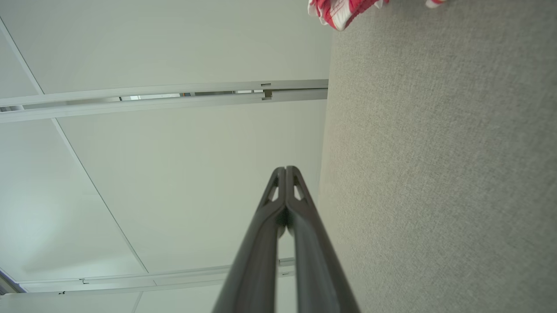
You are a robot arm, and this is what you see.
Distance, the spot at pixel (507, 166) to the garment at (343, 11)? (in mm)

approx 152 mm

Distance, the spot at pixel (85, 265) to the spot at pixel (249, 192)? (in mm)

approx 1042 mm

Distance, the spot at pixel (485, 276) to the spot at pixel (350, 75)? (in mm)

approx 264 mm

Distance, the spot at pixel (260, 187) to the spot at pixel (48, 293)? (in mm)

approx 1530 mm

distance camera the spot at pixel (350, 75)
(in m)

0.309 m or so.

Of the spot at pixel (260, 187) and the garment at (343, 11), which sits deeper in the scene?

The spot at pixel (260, 187), by depth.

